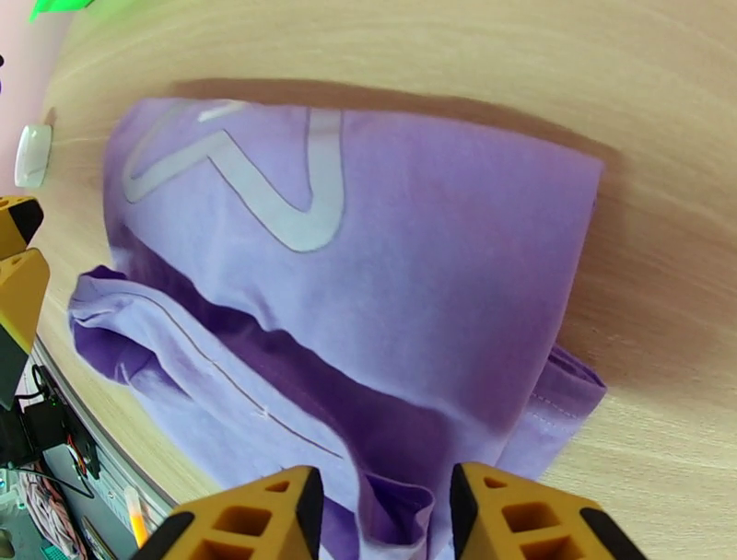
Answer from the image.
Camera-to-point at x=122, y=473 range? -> I'd say 29.1 centimeters.
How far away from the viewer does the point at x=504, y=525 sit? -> That's 6.1 centimeters.
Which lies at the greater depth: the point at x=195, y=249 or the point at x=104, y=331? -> Probably the point at x=104, y=331.
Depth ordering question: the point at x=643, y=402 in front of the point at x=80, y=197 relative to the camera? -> Yes.
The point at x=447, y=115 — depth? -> Maybe 13.6 centimeters.
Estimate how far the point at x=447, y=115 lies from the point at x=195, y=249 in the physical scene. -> Around 11.2 centimeters, point to point.
